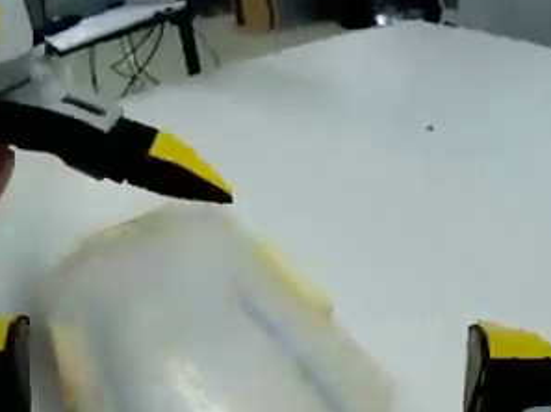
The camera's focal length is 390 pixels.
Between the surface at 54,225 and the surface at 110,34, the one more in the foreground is the surface at 54,225.
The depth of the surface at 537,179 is 33.3 centimeters.
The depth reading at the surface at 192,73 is 93.5 centimeters.
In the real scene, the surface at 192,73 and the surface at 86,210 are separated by 65.4 centimeters, point to point.
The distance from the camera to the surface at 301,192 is 37.0 centimeters.
